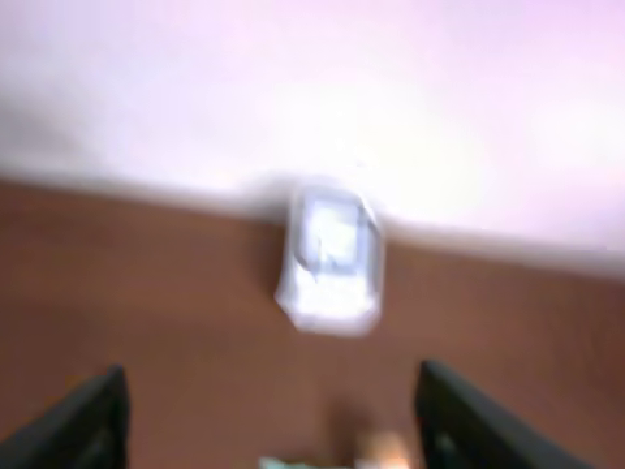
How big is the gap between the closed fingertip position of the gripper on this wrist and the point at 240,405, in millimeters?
356

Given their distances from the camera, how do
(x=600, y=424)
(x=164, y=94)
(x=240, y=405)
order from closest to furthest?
(x=164, y=94), (x=240, y=405), (x=600, y=424)

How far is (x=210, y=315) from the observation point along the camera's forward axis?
453mm

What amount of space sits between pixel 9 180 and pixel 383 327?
0.471m

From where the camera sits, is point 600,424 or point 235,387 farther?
point 600,424

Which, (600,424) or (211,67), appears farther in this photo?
(600,424)

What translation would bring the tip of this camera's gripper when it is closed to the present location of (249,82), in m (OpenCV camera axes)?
(-0.049, -0.173, 0.288)

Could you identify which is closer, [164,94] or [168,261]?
[164,94]

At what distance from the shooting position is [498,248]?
2.041ft

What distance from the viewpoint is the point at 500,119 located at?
42.7 centimetres

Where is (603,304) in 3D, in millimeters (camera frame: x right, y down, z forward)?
(405, 98, 625)

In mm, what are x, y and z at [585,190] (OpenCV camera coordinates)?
(321, -52, 528)

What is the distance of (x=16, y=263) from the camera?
16.46 inches

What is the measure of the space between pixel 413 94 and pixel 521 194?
0.730ft

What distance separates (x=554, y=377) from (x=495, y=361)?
8.0 cm

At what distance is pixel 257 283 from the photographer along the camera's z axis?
0.489 meters

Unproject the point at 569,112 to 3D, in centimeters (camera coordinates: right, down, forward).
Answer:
(24.2, -11.6, 42.1)

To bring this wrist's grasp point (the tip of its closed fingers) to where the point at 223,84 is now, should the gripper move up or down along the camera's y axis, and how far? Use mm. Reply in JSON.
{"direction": "up", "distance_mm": 172}

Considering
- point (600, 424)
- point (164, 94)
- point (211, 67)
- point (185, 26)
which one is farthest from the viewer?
point (600, 424)

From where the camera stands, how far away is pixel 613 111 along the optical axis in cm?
42.1

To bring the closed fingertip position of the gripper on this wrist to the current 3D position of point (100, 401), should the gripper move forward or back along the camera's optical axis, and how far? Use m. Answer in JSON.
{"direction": "back", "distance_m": 0.018}

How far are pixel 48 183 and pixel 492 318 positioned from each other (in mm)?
573

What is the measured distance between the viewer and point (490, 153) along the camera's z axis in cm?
47.0

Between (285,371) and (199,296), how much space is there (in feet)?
0.407

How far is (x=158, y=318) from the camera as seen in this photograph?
435 millimetres

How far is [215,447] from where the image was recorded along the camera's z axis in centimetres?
39.2

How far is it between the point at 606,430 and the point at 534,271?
20.5 centimetres
